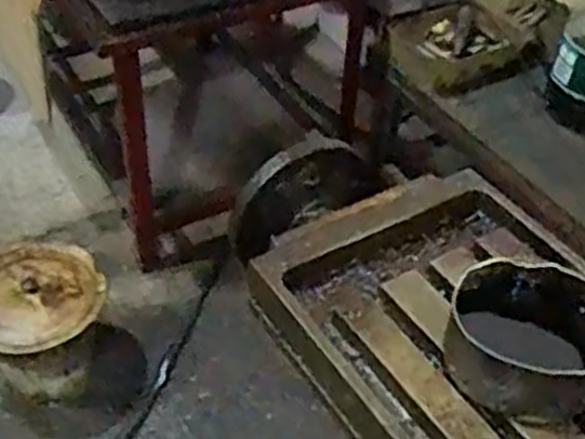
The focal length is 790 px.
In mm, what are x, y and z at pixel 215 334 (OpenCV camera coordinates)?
(-166, 249, 1708)

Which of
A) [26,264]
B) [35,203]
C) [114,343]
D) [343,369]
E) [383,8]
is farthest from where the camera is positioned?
[383,8]

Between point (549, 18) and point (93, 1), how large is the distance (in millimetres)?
1003

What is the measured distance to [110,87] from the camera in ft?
7.868

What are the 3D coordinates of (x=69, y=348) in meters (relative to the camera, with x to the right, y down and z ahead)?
(-0.428, 0.249, 1.509)

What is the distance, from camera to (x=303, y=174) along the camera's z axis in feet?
2.514

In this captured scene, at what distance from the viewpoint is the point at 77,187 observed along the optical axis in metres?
2.025

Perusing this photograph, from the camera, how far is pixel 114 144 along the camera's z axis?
201.4 cm

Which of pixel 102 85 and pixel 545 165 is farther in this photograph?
pixel 102 85

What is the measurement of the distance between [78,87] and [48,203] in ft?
1.132

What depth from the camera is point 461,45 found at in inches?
65.17

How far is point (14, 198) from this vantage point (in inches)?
80.33

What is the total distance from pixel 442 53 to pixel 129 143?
2.444 ft

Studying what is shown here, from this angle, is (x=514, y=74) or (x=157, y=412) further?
(x=514, y=74)

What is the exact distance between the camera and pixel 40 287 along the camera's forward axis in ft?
4.704

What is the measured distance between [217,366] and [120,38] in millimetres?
689

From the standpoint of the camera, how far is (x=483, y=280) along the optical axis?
1.932 feet

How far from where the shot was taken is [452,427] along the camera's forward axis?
539mm

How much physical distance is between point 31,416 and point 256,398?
44.3 cm

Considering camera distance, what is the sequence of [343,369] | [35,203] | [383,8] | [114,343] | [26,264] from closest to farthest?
1. [343,369]
2. [26,264]
3. [114,343]
4. [35,203]
5. [383,8]

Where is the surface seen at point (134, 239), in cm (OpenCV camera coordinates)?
(-38.7, 4.9, 192.8)

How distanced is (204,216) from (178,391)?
1.471 ft

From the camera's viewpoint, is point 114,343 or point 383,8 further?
point 383,8
